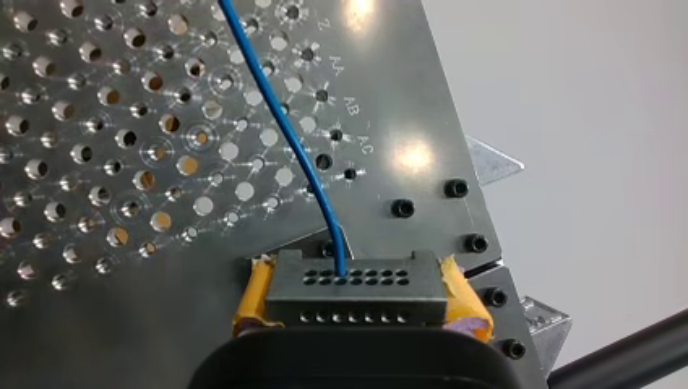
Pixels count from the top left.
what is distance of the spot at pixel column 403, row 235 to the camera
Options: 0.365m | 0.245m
0.245m
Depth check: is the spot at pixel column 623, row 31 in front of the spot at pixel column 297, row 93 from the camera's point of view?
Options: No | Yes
No
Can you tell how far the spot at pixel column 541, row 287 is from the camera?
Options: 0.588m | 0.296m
0.296m
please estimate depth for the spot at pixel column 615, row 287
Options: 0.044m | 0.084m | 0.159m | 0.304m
0.304m
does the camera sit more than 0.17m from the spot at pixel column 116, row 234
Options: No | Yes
Yes
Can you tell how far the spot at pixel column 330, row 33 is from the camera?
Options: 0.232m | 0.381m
0.232m
